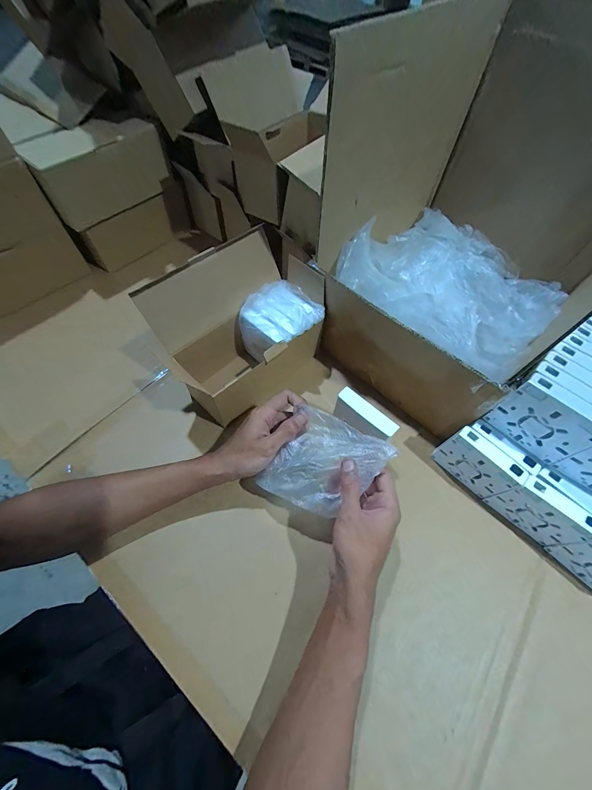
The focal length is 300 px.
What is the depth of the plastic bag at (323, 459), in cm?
35.6
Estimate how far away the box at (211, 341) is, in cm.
45.5
